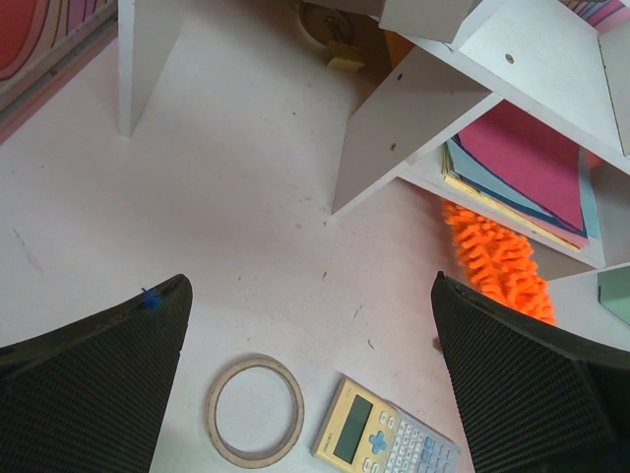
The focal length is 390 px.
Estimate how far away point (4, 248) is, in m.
0.313
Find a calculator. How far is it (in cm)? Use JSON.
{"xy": [368, 436], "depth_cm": 38.1}
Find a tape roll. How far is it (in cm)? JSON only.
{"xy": [252, 460], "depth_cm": 33.7}
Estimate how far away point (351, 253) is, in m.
0.461
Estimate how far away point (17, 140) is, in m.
0.343
